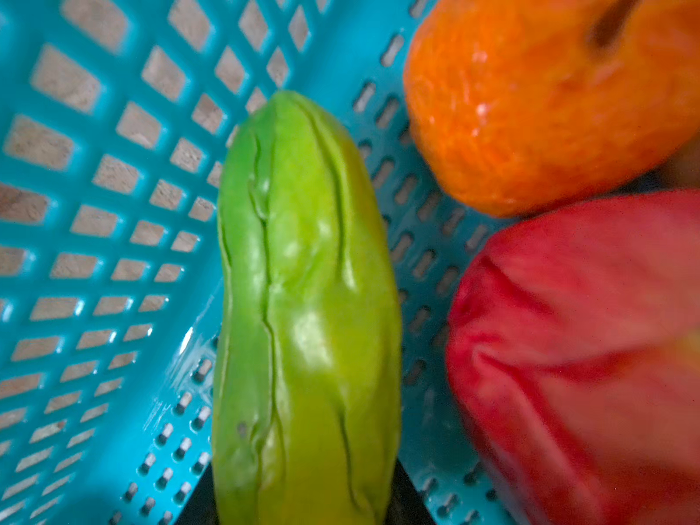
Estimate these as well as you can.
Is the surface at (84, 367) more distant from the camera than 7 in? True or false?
false

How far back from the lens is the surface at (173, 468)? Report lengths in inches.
That's 4.1 in.

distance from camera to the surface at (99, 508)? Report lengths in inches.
4.1 in from the camera.

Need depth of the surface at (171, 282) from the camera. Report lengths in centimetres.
Depth: 8.6 cm.

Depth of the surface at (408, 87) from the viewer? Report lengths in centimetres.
Its depth is about 7.3 cm.

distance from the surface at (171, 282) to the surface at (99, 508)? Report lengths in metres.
I'd say 0.105 m.

